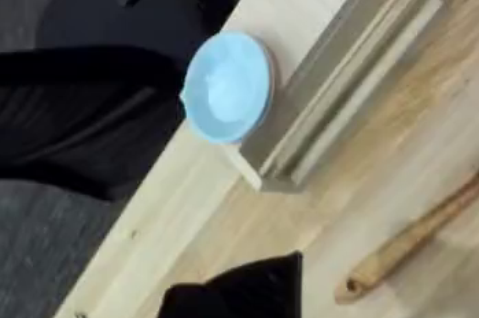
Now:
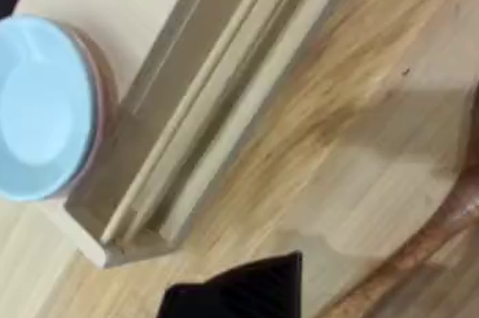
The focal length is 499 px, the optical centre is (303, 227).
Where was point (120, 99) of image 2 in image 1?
[283, 86]
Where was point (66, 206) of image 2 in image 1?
[240, 149]
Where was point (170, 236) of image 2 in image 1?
[298, 181]
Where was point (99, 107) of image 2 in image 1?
[271, 90]
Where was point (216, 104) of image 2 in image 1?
[340, 94]
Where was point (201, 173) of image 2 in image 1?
[323, 139]
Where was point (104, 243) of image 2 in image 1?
[261, 175]
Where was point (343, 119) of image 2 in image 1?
[423, 110]
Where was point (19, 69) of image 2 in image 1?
[225, 64]
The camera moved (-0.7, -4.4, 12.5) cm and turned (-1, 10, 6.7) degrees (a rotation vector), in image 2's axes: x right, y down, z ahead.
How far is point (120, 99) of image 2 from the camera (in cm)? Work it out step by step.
In image 1: (283, 86)
Lens distortion: small
With the camera's turn undone = (283, 86) rotated by (1, -10, -6.7) degrees = (177, 81)
Shift in x = 177 − 120 = 57 px
Pixels from centre = 177 − 303 = -126 px
Depth = (focal length × move right − pixels from centre × move ahead) / shift = (499 × (-0.7) − (-126) × 12.5) / 57 = (-349.3 − (-1575)) / 57 = 1225.7 / 57 = 21.5 cm
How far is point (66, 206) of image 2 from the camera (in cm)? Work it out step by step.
In image 1: (240, 149)
Lens distortion: small
With the camera's turn undone = (240, 149) rotated by (1, -10, -6.7) degrees = (139, 150)
Shift in x = 139 − 66 = 73 px
Pixels from centre = 139 − 303 = -164 px
Depth = (focal length × move right − pixels from centre × move ahead) / shift = (499 × (-0.7) − (-164) × 12.5) / 73 = (-349.3 − (-2050)) / 73 = 1700.7 / 73 = 23.3 cm
